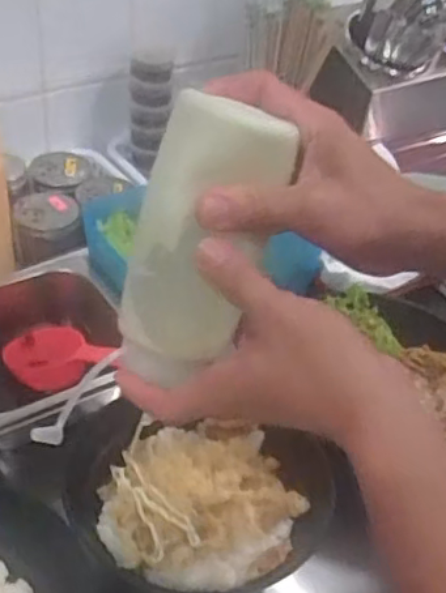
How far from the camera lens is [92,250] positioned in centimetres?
66.7

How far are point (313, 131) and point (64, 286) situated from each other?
0.325 meters

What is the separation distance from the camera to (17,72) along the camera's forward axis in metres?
0.775

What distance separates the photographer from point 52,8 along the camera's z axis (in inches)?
30.86

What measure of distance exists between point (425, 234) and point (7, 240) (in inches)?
14.75

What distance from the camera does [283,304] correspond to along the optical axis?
0.367 m

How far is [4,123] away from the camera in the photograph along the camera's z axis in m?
0.785

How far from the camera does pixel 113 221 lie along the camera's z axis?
682 mm

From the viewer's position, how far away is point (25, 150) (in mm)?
815

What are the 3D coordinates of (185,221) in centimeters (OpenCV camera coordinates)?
(-2.0, -3.8, 39.6)

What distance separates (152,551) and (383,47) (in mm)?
625

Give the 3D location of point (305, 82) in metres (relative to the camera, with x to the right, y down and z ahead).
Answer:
(0.089, -0.228, 0.849)

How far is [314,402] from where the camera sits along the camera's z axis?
0.355 m

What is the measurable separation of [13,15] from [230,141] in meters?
0.464

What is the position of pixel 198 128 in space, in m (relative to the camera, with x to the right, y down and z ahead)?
(-0.013, -0.082, 0.387)

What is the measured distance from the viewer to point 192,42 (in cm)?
88.3

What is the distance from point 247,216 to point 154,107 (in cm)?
44.6
